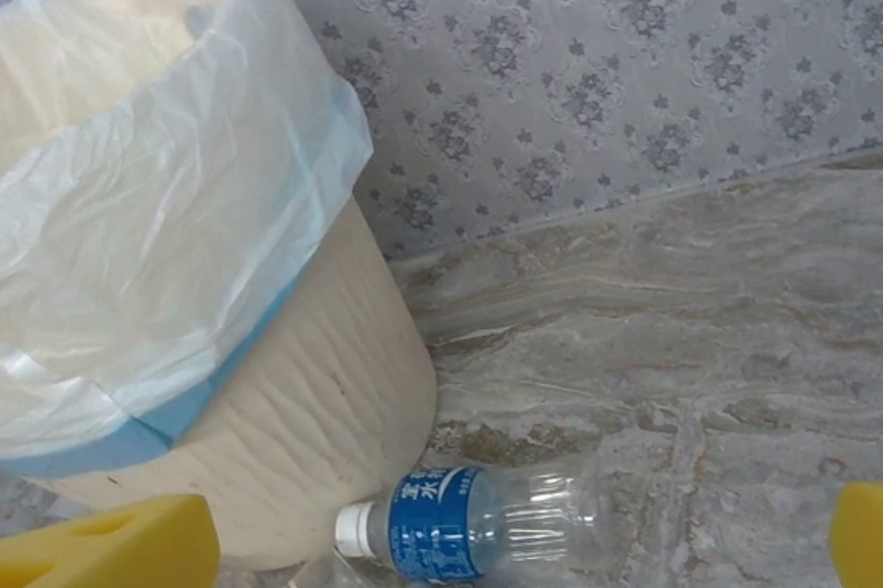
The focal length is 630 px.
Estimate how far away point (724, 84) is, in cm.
51.0
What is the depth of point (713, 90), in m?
0.512
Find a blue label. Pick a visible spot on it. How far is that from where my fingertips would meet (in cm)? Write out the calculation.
Where the fingertips would meet: pixel (523, 519), depth ≈ 9.3 cm
Blue label: pixel (430, 550), depth ≈ 33.5 cm
Ahead = object depth - fingertip depth = 33.5 - 9.3 = 24.2 cm
Right of the fingertips ≈ -4.7 cm
Down from the fingertips ≈ 10.8 cm
Total distance = sqrt(ahead^2 + right^2 + down^2) = sqrt(24.2^2 + (-4.7)^2 + 10.8^2) = 26.9 cm
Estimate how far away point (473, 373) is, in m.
0.478
